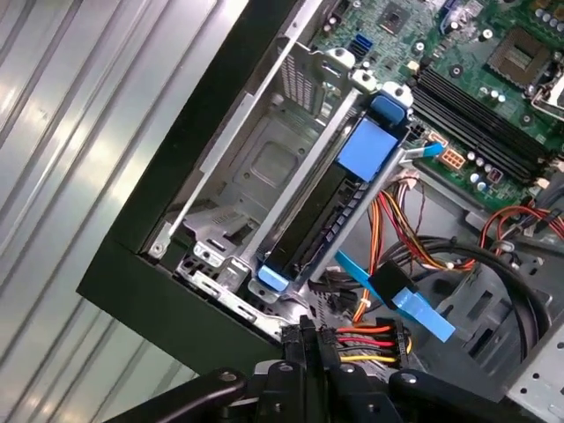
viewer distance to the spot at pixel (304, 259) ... 7.5 inches
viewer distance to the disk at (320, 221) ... 7.3 inches
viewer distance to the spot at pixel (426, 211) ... 12.8 inches
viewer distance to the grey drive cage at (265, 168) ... 13.2 inches
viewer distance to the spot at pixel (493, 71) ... 11.9 inches
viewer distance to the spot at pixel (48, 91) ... 13.4 inches
